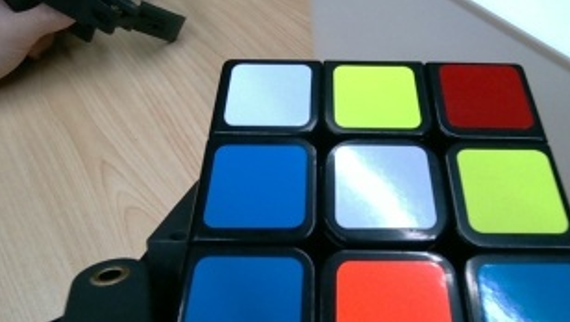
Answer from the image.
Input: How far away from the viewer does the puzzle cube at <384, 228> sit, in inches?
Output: 2.1 in.
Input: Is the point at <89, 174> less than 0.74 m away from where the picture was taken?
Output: Yes.
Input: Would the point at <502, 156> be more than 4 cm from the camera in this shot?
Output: Yes.
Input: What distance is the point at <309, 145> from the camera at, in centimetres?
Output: 6.2 cm.
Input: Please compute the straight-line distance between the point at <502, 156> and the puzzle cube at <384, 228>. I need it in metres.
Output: 0.022 m.
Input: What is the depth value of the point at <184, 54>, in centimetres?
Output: 36.1 cm.
